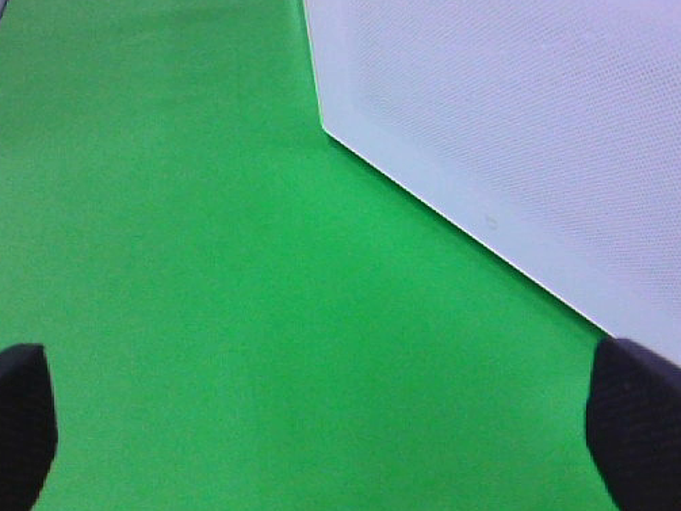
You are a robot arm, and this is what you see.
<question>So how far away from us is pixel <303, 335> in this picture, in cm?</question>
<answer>Maybe 43.3 centimeters.</answer>
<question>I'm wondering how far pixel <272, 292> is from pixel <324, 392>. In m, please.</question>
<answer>Best guess: 0.085 meters.</answer>
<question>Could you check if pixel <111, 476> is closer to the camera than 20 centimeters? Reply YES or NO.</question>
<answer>NO</answer>
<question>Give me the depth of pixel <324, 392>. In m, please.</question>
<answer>The camera is 0.407 meters from pixel <324, 392>.</answer>
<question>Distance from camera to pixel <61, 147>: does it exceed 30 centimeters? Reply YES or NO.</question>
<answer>YES</answer>
